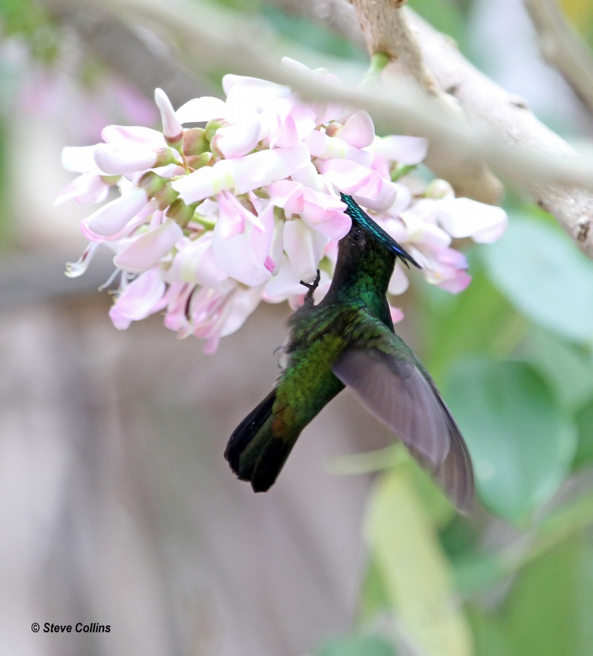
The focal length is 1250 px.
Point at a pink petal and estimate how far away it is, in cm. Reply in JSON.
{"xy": [242, 173], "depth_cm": 21.5}
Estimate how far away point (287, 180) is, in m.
0.222
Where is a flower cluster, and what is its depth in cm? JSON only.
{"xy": [256, 204], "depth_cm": 22.4}
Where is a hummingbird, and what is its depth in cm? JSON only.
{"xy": [357, 367], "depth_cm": 24.6}
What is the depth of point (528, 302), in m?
0.328
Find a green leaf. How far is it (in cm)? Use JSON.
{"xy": [511, 434], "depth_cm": 33.6}
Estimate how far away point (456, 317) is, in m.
0.403
